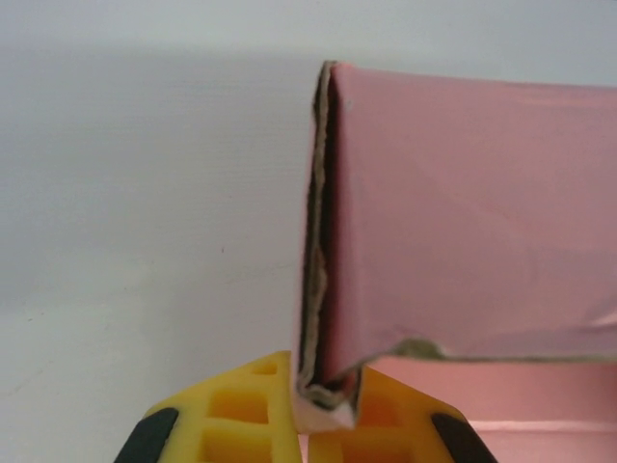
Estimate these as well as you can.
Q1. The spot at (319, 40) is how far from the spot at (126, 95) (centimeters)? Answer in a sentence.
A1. A straight line from the spot at (126, 95) to the spot at (319, 40) would be 16.3 cm long.

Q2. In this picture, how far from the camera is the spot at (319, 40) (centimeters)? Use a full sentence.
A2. The distance between the camera and the spot at (319, 40) comes out to 31.9 cm.

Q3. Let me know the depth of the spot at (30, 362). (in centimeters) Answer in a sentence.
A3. In camera coordinates, the spot at (30, 362) has a depth of 19.3 cm.

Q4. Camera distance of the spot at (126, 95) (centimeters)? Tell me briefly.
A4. The depth of the spot at (126, 95) is 25.6 cm.

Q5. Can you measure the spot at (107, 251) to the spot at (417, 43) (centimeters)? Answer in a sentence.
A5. The spot at (107, 251) and the spot at (417, 43) are 31.5 cm apart.

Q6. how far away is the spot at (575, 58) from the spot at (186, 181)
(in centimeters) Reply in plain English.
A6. Straight-line distance, the spot at (186, 181) to the spot at (575, 58): 43.1 cm.

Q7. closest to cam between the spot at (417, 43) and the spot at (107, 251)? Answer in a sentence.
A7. Of the spot at (417, 43) and the spot at (107, 251), the shallower in depth is the spot at (107, 251).

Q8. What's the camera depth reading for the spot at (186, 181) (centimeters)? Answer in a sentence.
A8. Seen from the camera, the spot at (186, 181) lies at a depth of 24.7 cm.

